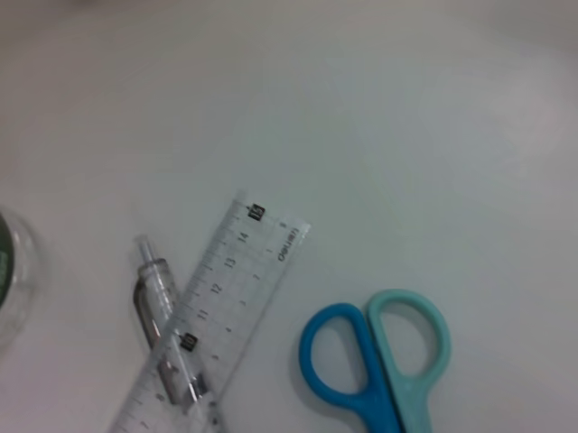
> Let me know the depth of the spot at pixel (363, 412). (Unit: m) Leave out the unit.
0.177
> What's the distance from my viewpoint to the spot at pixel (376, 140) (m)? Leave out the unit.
0.204
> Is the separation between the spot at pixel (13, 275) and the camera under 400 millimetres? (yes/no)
Yes.
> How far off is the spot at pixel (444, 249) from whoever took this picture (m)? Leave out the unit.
0.193
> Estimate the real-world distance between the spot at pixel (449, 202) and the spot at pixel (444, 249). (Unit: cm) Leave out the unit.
1.7
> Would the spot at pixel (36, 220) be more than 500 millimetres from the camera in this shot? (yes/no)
No.
